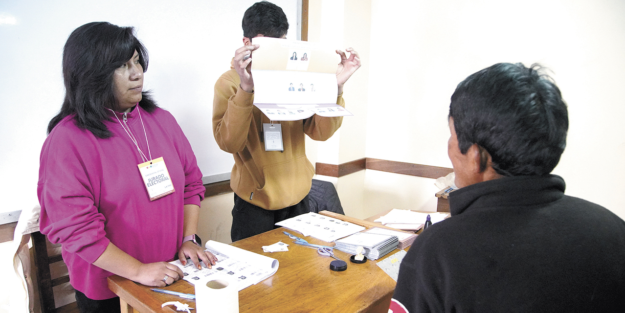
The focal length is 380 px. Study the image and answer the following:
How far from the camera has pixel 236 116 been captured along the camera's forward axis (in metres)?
1.69

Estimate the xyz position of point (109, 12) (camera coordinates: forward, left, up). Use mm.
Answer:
(1995, 1058, 750)

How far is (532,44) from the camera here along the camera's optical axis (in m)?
2.93

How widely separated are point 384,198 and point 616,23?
2.26 metres

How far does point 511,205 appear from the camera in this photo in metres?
0.83

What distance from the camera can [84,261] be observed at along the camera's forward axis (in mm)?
1358

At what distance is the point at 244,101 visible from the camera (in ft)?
5.51

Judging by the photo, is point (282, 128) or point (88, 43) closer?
point (88, 43)

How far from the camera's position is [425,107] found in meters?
3.45

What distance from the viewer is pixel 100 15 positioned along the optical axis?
1.97 metres

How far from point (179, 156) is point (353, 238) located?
2.70 ft

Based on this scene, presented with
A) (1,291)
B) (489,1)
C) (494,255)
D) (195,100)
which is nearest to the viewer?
(494,255)

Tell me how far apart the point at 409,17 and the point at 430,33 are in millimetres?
250

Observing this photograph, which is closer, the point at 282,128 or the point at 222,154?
the point at 282,128

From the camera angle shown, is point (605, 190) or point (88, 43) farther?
point (605, 190)

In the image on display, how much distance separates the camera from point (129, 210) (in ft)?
4.50

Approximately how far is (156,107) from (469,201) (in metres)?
1.31

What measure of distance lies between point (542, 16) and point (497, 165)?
8.56ft

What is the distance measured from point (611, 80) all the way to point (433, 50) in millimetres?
1298

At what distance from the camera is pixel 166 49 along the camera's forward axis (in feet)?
7.47

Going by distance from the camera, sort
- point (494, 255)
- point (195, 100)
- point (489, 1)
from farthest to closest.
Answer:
point (489, 1) > point (195, 100) > point (494, 255)

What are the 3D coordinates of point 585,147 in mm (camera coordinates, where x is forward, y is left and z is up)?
(2840, -2021, 63)

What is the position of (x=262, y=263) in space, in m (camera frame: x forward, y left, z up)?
(1.38, 0.18, -0.38)
